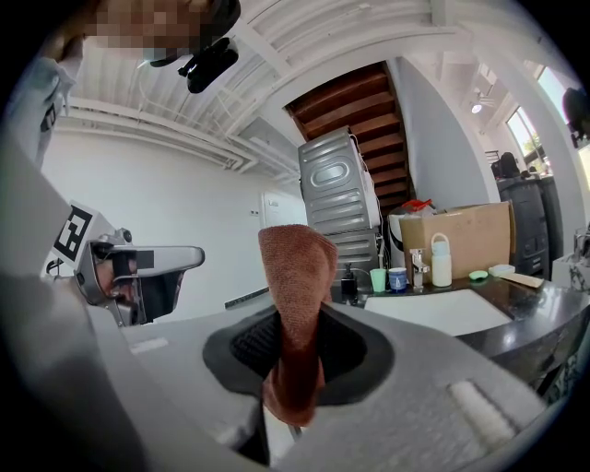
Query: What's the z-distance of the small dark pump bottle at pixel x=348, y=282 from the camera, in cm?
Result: Approximately 61 centimetres
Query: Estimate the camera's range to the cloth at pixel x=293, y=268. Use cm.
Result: Approximately 9 centimetres
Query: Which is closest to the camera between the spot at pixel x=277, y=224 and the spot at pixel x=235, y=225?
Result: The spot at pixel x=235, y=225
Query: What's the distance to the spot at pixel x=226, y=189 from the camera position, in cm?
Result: Approximately 212 centimetres
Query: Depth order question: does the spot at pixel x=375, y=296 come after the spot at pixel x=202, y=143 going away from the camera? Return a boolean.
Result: False
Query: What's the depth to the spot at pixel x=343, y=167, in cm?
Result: Approximately 96 centimetres
